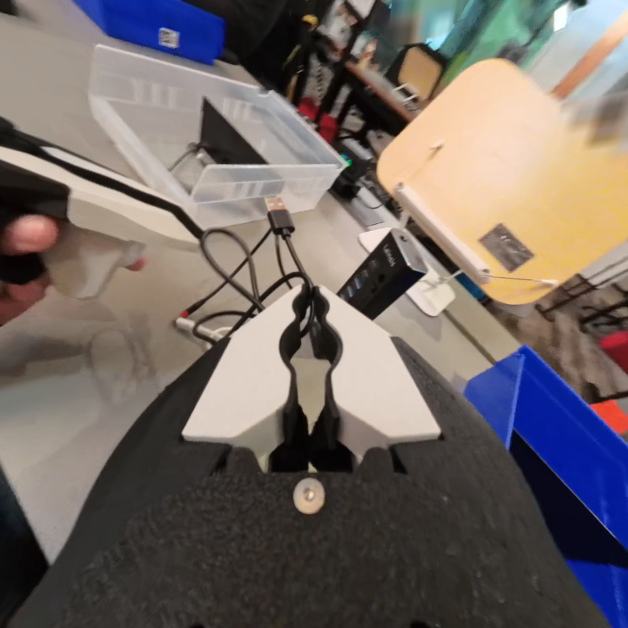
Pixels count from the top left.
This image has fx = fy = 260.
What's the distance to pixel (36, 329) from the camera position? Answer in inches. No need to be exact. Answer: It's about 8 in away.
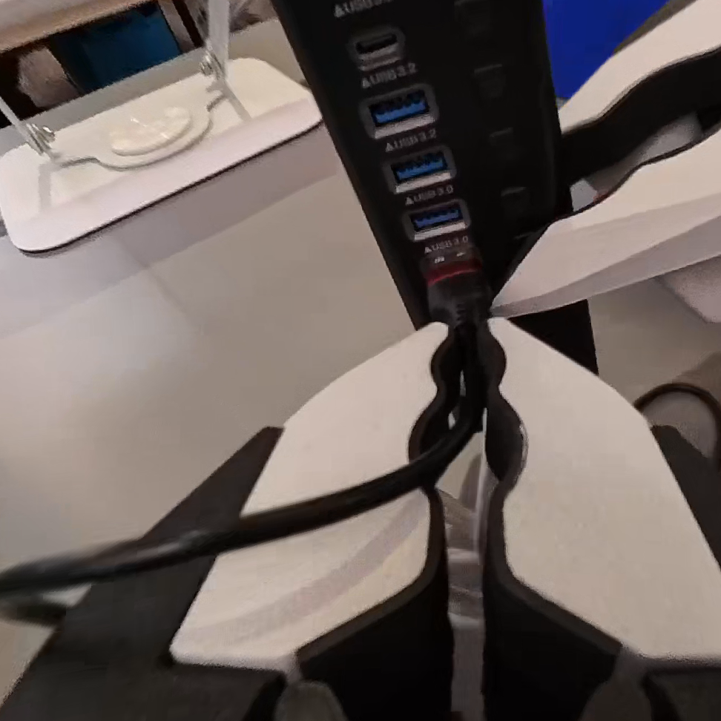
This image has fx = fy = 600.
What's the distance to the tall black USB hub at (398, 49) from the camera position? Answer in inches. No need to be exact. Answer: It's about 5 in away.
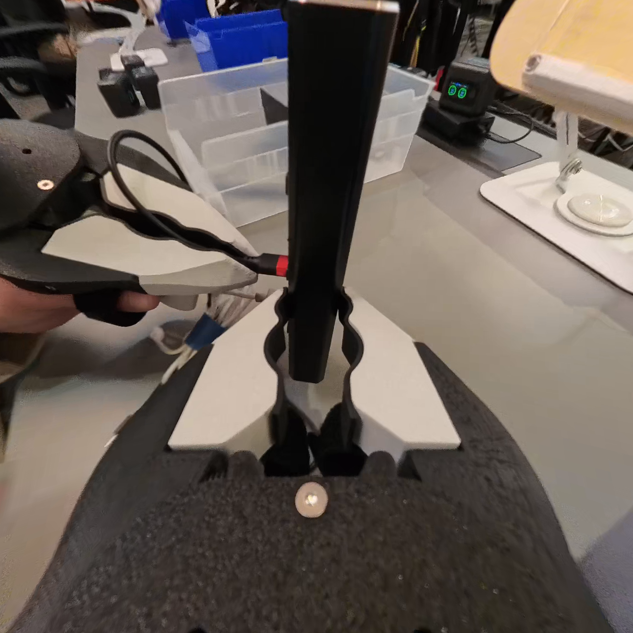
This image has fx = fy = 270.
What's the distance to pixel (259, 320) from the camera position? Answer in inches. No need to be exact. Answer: It's about 4 in away.
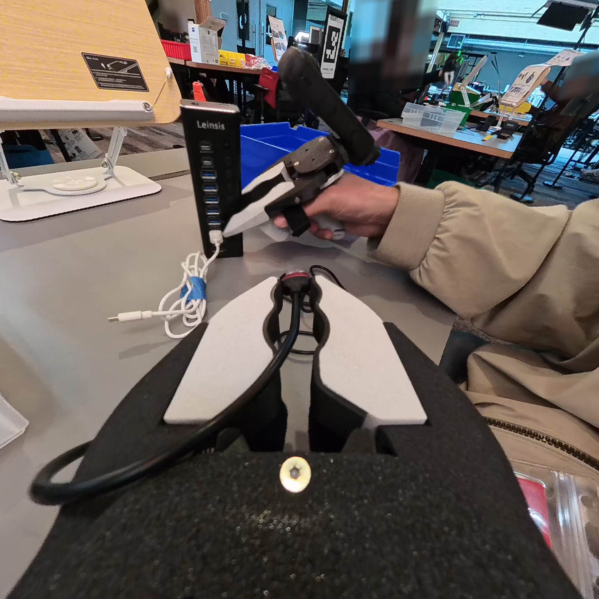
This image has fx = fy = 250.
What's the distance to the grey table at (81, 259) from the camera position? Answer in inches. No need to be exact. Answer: It's about 12 in away.
